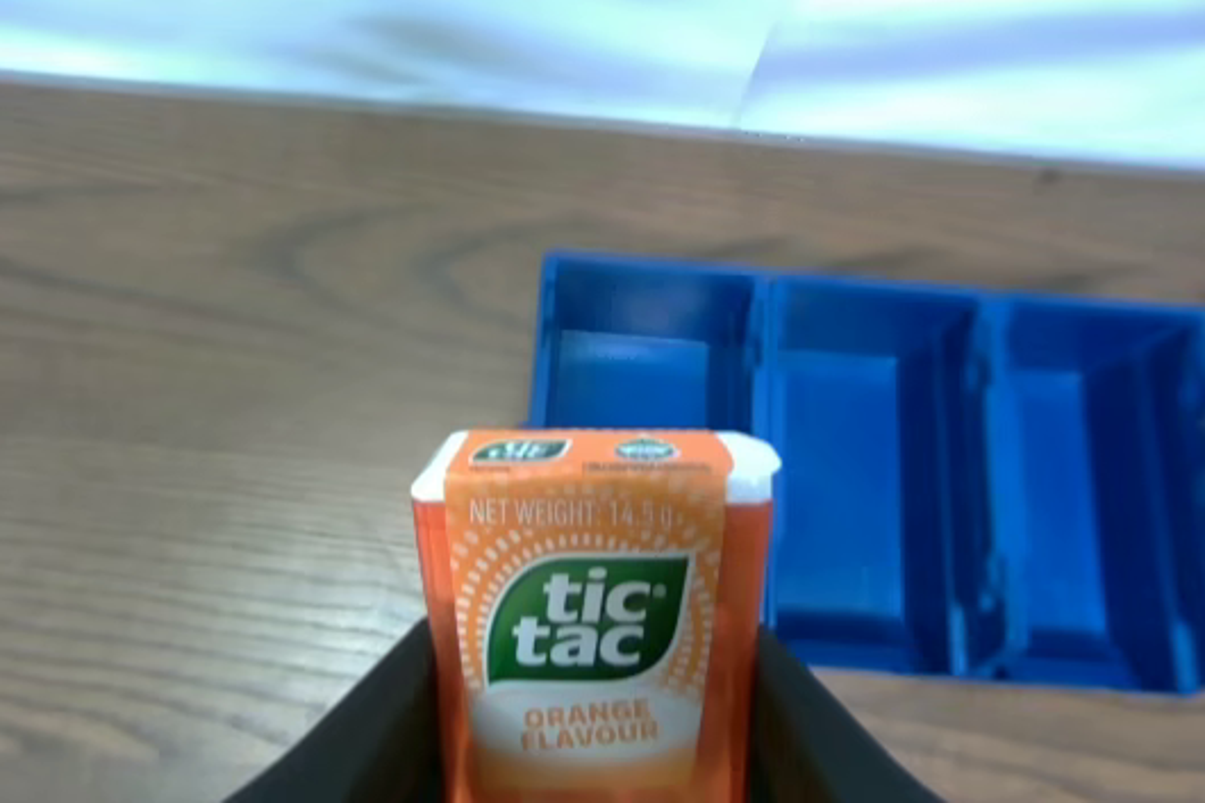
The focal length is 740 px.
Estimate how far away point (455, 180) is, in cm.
42.1
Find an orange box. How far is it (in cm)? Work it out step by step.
Location: (592, 528)
Edges: (430, 616), (758, 616)
Apparent size = 758 − 430 = 328 px
Physical size ≈ 3.1 cm
Distance = focal length × physical size ÷ apparent size = 740 × 3.1 ÷ 328 = 7.0 cm
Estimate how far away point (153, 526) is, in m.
0.36
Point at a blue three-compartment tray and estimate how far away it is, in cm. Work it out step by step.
Location: (996, 426)
Edges: (882, 668), (916, 285)
Apparent size = √((916 − 882)² + (668 − 285)²) = 385 px
Physical size ≈ 17.2 cm
Distance = focal length × physical size ÷ apparent size = 740 × 17.2 ÷ 385 = 33.1 cm
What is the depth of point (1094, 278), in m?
0.42
